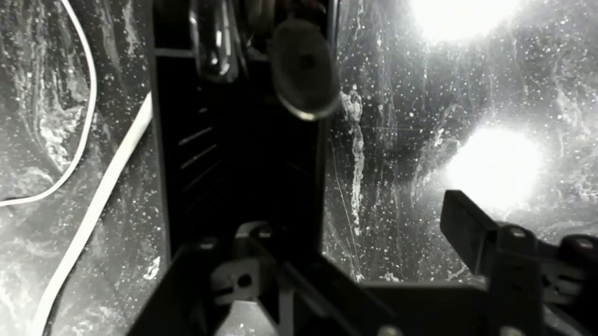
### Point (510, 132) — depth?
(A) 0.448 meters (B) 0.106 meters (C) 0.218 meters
C

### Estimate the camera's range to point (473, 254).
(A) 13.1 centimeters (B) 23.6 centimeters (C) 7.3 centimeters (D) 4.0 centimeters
A

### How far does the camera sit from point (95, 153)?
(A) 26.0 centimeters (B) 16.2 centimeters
A

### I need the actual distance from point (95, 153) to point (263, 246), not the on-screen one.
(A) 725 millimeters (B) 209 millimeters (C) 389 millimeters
B

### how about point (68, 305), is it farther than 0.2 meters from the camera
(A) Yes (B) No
A

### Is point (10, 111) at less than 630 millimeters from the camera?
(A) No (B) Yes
B

